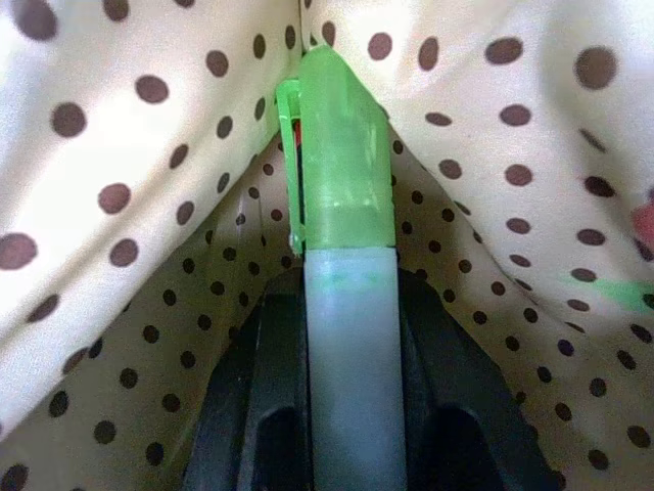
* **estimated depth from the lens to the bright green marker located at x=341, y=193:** 7 cm
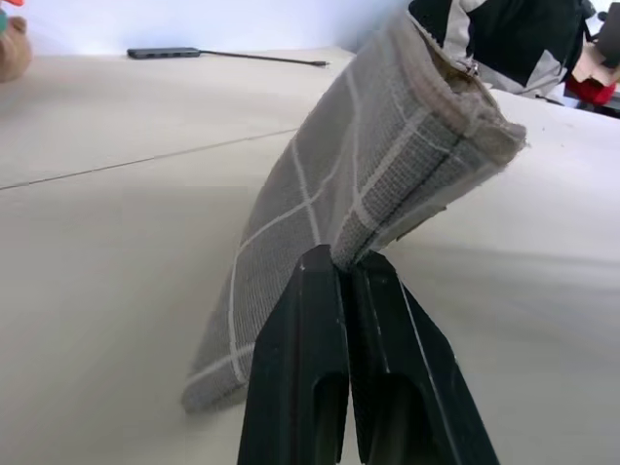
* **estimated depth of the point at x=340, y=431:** 6 cm
